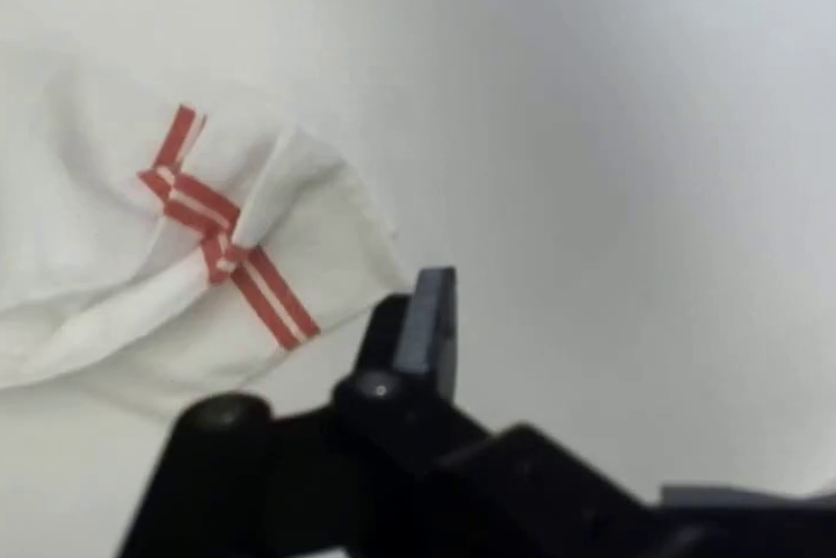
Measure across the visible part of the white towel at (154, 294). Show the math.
Physical span ≈ 17.8 cm
Opposite edges: (134, 405), (190, 106)
Span in the image = √((190 - 134)² + (405 - 106)²) = 304 px
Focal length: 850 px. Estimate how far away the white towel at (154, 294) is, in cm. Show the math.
Depth = focal length · physical span / span in the image = 850 · 17.8 / 304 = 49.8 cm
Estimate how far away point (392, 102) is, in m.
0.490
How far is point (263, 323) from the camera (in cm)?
49.6
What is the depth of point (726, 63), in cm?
51.4
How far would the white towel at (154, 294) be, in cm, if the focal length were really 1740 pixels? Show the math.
Depth = focal length · physical span / span in the image = 1740 · 17.8 / 304 = 101.9 cm
